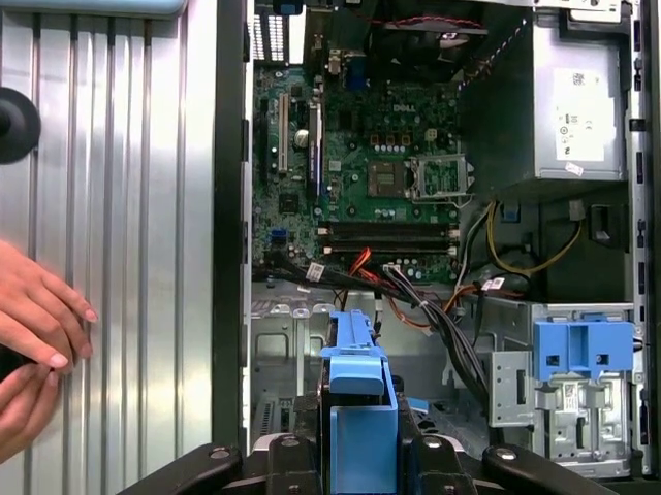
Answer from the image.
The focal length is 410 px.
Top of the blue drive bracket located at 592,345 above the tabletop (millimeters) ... 168
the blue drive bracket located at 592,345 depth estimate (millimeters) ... 326
